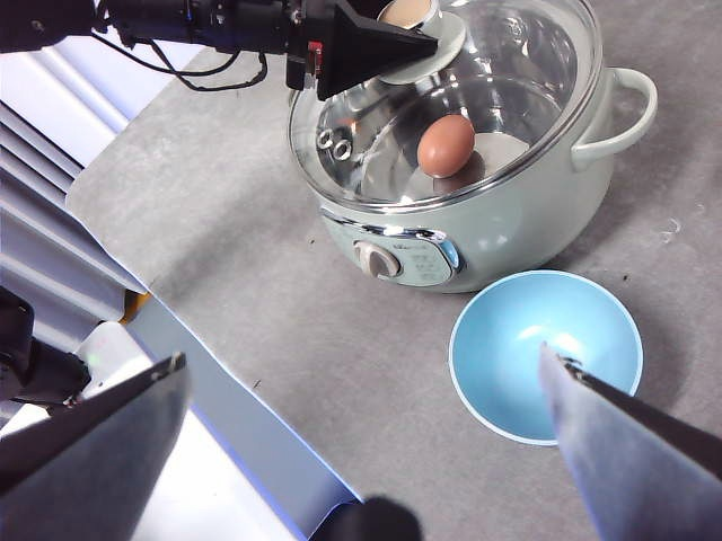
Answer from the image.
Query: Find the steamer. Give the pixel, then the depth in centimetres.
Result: <496, 227>, 34.4 cm
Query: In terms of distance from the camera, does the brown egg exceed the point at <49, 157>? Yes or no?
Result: no
